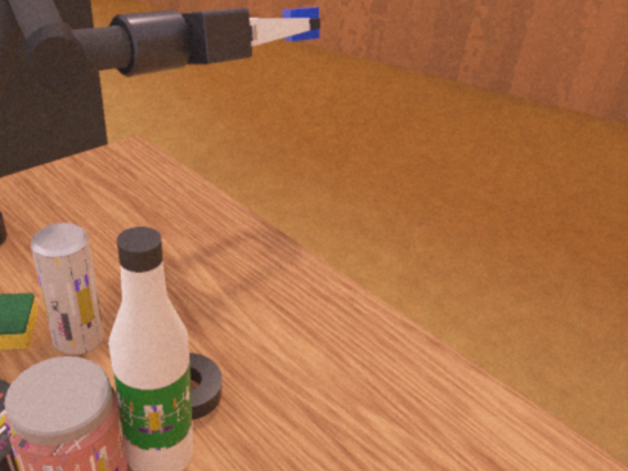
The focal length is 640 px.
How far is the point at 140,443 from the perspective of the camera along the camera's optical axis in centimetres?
49.8

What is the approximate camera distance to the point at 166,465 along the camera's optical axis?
0.517 meters

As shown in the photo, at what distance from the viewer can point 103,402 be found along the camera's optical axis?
456 mm

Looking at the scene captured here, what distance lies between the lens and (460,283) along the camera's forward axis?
209.9 centimetres

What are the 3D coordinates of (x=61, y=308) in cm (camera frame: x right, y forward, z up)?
(-24.4, 59.1, -7.0)

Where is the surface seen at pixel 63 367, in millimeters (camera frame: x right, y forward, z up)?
(-197, 480, -104)

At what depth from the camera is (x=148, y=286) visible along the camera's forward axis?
0.426m

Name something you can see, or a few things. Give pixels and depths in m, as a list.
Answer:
- jar [66, 435]: 0.433 m

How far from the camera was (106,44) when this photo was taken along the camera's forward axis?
61.1 centimetres

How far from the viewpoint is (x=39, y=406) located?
1.465 ft

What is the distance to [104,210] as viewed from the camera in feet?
2.810
